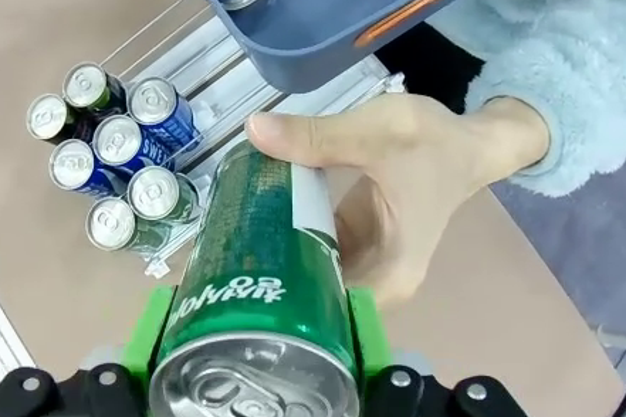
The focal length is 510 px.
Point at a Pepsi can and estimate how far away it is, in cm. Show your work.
Location: (127, 149)
Endpoints: (115, 170), (147, 132)
Size in pixels = √((147 - 115)² + (170 - 132)²) = 50 px
Real size ≈ 5.0 cm
Depth = focal length · real size / size in pixels = 510 · 5.0 / 50 = 51.0 cm
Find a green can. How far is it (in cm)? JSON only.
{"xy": [253, 380], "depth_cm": 10.9}
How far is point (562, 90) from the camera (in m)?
0.26
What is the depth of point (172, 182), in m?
0.48
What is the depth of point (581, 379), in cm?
52.5
